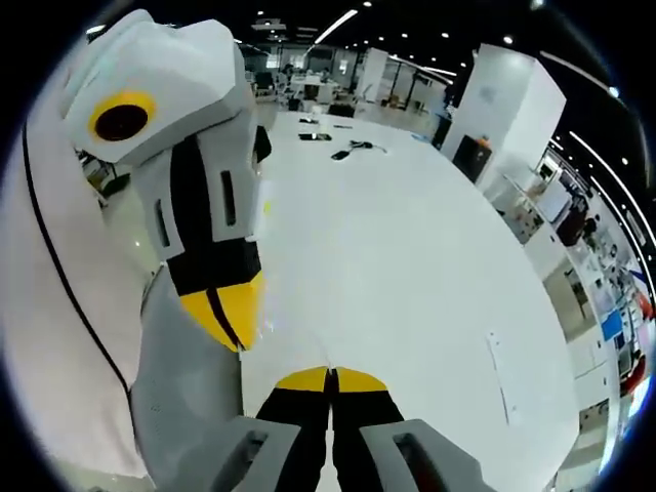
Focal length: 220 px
**Find the distance between the white table @ column 410, row 256 and the camera.**
551mm

**Find the distance between point column 155, row 318 and the camera.**
220mm

**Find the distance between point column 283, row 282 and the camera.**
442mm

**Find the distance between point column 330, row 188 and the camera.**
682mm

**Find the distance between point column 149, row 282 and the camera.**
245mm

